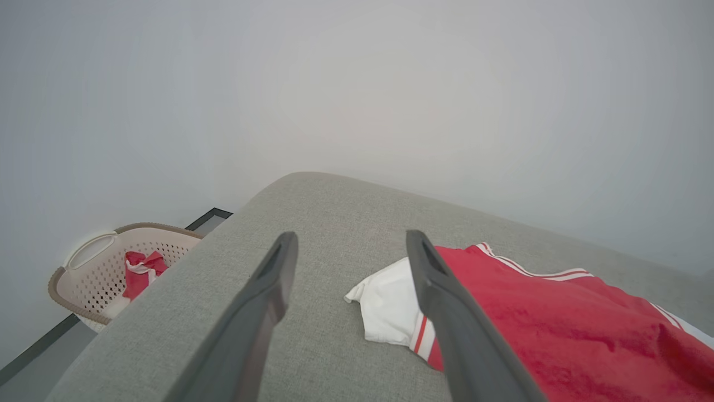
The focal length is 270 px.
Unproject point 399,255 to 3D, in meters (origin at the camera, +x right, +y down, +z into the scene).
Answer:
(0.052, 0.074, 0.332)

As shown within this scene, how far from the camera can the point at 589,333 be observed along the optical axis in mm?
231

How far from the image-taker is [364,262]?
1.048 feet

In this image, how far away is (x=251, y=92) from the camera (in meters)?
0.65

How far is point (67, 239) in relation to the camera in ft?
1.65

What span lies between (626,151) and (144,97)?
100.5 cm

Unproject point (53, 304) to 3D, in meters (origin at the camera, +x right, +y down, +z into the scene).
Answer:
(-0.589, 0.214, 0.499)

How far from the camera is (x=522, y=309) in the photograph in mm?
250

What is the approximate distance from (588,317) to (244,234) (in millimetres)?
375

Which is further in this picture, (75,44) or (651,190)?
(651,190)

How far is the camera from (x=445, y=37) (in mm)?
495

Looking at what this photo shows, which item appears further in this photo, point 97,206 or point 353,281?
point 97,206

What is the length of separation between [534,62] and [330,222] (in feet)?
1.52

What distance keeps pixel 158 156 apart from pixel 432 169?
2.154 ft

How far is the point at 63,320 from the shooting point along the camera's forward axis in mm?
522

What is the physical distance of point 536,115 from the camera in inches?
20.80

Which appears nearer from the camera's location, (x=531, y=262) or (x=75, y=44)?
(x=531, y=262)

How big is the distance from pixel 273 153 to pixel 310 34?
1.000ft

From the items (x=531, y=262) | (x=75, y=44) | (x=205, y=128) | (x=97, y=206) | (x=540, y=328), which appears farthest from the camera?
(x=205, y=128)

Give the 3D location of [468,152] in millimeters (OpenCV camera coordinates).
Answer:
(247, -91, 597)

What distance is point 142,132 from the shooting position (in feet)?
1.96

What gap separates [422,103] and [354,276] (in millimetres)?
408

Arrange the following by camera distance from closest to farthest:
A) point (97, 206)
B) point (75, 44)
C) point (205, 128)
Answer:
point (75, 44)
point (97, 206)
point (205, 128)
